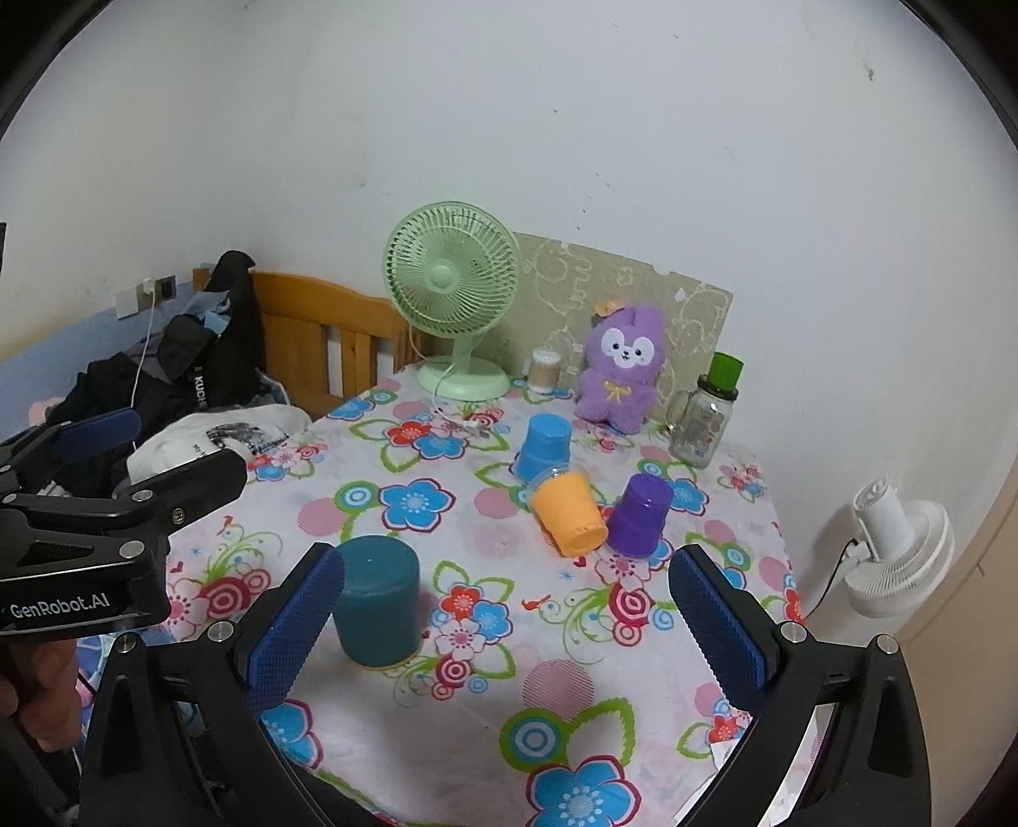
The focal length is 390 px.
Operator: If your backpack had only a little room left, which would be easier to squeeze in: the purple cup at (x=637, y=518) or the purple plush toy?
Robot: The purple cup
Operator: Claim one says the purple plush toy is the smaller object; claim two says the orange cup at (x=564, y=504) is the smaller object. Which is wrong, claim one or claim two?
Robot: Claim one
Operator: To drag a cursor across this photo from the green desk fan to the purple plush toy, which way would you move the mouse, left or right?
Robot: Right
Operator: Pulled directly away from the camera, would the purple plush toy lead the way ahead of the orange cup at (x=564, y=504)?
Robot: Yes
Operator: In a mirror-image copy of this photo, is the purple plush toy to the right or left of the green desk fan?
Robot: Left
